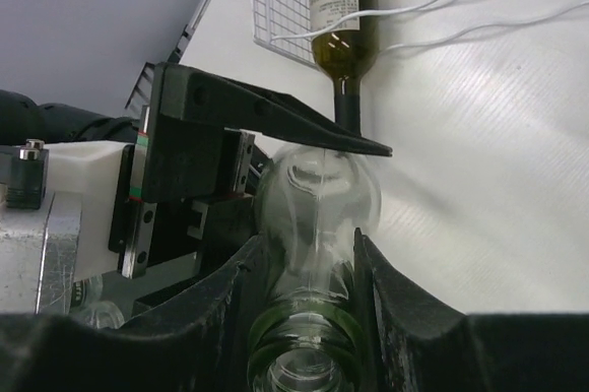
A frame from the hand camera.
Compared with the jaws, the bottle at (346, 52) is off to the right.
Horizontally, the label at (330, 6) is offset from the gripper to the right.
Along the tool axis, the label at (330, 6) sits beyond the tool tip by 32 centimeters.
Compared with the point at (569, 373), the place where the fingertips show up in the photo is higher.
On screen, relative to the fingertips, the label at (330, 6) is higher.
